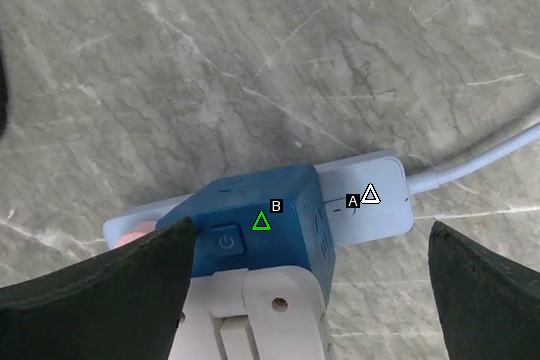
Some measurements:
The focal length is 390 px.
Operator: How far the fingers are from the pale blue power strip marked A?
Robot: 63 mm.
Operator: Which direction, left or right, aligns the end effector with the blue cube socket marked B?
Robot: Left.
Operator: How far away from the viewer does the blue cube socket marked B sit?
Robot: 148 mm.
